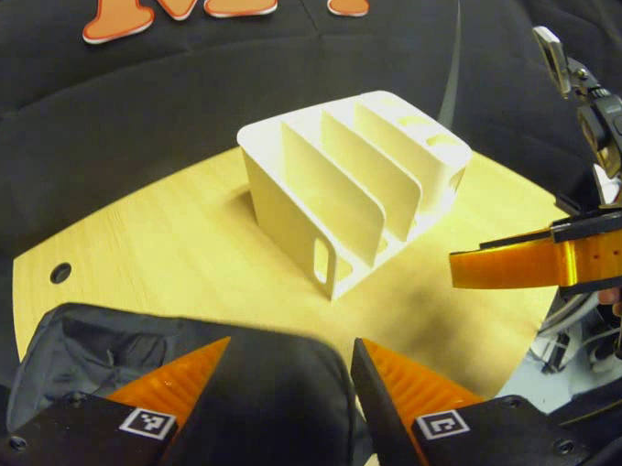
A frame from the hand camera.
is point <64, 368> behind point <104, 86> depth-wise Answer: No
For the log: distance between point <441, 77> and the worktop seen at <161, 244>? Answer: 128.4 cm
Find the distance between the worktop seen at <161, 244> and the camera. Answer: 49.1 cm
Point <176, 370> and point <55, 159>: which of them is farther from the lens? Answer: Point <55, 159>
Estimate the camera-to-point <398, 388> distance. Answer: 9.2 cm
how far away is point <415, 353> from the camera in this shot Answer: 34.8 cm
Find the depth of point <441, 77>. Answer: 101.9 cm
